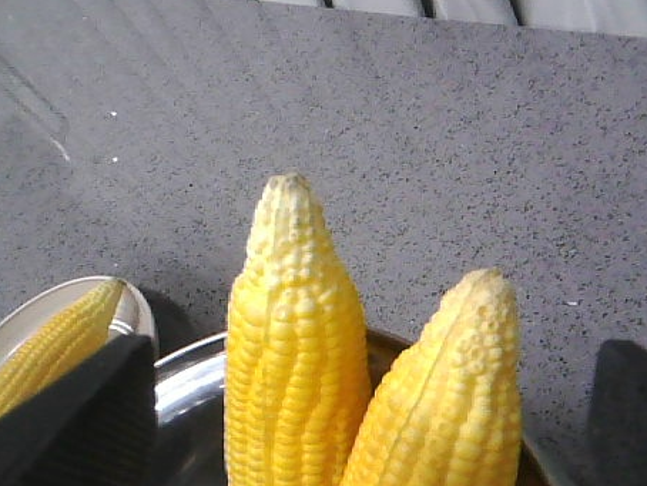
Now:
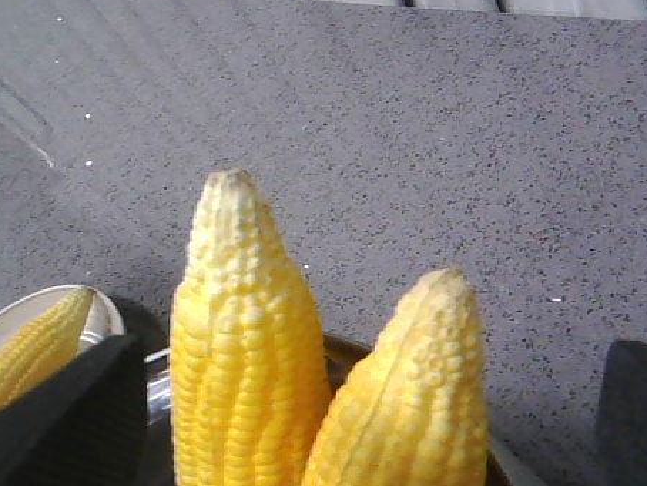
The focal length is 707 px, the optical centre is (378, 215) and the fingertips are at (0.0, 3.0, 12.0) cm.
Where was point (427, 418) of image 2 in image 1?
[469, 402]
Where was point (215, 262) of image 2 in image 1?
[273, 257]
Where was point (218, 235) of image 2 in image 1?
[277, 232]
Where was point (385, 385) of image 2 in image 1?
[431, 372]
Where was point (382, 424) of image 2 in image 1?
[428, 406]
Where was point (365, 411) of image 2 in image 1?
[412, 395]
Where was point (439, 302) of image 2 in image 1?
[482, 298]
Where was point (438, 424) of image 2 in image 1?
[478, 408]
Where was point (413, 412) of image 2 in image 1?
[457, 397]
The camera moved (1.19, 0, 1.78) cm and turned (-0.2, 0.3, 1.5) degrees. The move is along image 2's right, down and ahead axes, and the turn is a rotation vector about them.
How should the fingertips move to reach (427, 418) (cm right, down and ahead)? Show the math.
Same point in image 1: (469, 402)
Lens distortion: small
Without the rotation = (469, 402) rotated by (0.2, -0.3, -1.5) degrees = (470, 397)
Shift in x = 470 − 427 = 43 px
Pixels from centre = 470 − 378 = 92 px
Depth = (focal length × move right − pixels from centre × move ahead) / shift = (707 × 1.19 − 92 × 1.78) / 43 = (841.33 − 163.76) / 43 = 677.57 / 43 = 15.8 cm
Right of the camera = (x − centre x) × depth / focal length = (427 − 378) × 15.8 / 707 = 1.1 cm
Down from the camera = (y − centre y) × depth / focal length = (418 − 215) × 15.8 / 707 = 4.5 cm
From the fingertips = (right, down, depth) − fingertips = (1.1, 4.5, 15.8) − (0.0, 3.0, 12.0) = (1.1, 1.5, 3.8) cm
Between the fingers? no
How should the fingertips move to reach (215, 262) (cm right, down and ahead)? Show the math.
Same point in image 1: (273, 257)
Lens distortion: small
Without the rotation = (273, 257) rotated by (0.2, -0.3, -1.5) degrees = (270, 257)
Shift in x = 270 − 215 = 55 px
Pixels from centre = 270 − 378 = -108 px
Depth = (focal length × move right − pixels from centre × move ahead) / shift = (707 × 1.19 − (-108) × 1.78) / 55 = (841.33 − (-192.24)) / 55 = 1033.57 / 55 = 18.8 cm
Right of the camera = (x − centre x) × depth / focal length = (215 − 378) × 18.8 / 707 = -4.3 cm
Down from the camera = (y − centre y) × depth / focal length = (262 − 215) × 18.8 / 707 = 1.2 cm
From the fingertips = (right, down, depth) − fingertips = (-4.3, 1.2, 18.8) − (0.0, 3.0, 12.0) = (-4.3, -1.8, 6.8) cm
Between the fingers? no
